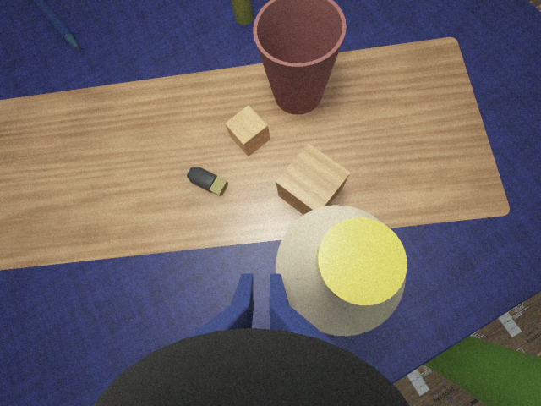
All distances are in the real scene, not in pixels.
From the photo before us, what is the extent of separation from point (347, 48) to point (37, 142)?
1.199 feet

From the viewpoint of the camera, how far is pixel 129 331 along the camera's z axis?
27.9cm

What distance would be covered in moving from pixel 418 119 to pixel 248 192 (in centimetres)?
19.0

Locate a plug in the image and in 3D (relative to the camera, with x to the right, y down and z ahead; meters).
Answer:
[207,180], at (-0.062, -0.022, 0.294)

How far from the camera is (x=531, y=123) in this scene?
298 millimetres

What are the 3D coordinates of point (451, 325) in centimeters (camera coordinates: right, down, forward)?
(15.6, 10.5, 25.8)

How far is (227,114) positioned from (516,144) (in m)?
0.292

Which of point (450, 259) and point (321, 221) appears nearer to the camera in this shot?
point (321, 221)

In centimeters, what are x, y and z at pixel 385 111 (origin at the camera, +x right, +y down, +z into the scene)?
(12.0, -9.6, 31.3)

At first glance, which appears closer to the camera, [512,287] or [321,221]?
[321,221]

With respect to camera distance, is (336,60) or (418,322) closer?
(418,322)

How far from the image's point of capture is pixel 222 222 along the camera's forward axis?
0.297 metres

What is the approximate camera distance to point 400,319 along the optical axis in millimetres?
263

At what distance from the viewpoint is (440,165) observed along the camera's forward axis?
11.58 inches

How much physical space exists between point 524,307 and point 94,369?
1.238 metres

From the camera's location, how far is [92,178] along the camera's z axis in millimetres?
322

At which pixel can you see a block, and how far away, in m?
[311, 180], 0.254 m

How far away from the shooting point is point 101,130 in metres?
0.336

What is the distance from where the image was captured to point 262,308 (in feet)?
0.901

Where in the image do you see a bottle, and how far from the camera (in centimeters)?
(345, 267), 10.3 centimeters

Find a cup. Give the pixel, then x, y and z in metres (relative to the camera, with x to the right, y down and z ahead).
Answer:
[298, 43], at (0.028, -0.157, 0.295)
